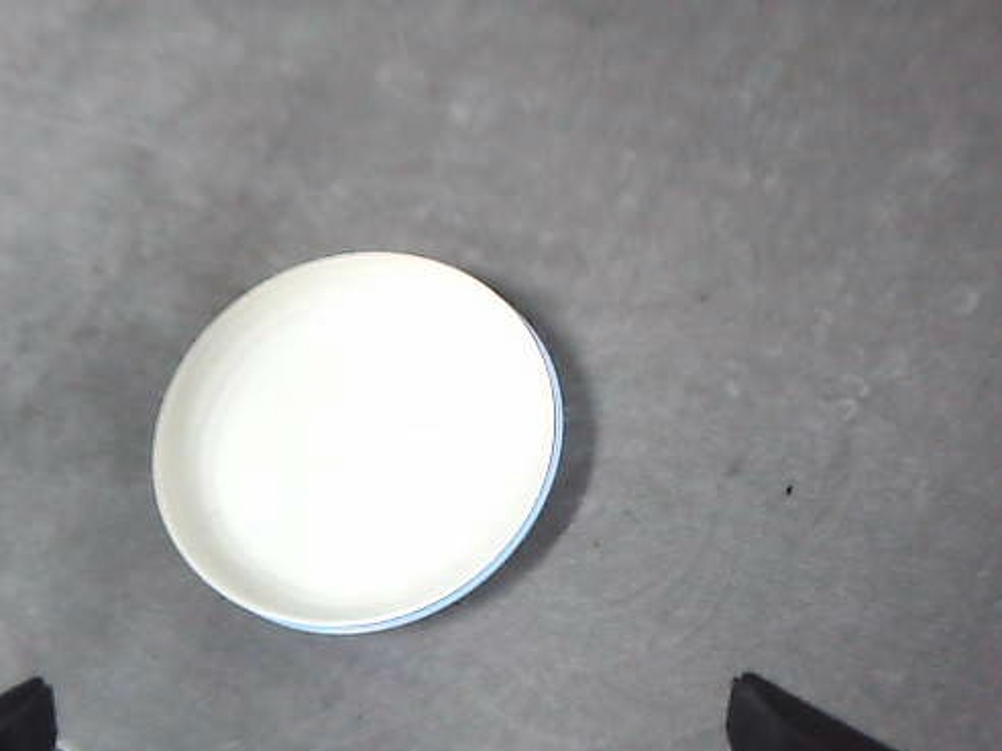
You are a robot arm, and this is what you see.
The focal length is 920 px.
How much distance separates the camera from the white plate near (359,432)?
Around 47.1 centimetres.
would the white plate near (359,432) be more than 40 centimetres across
no
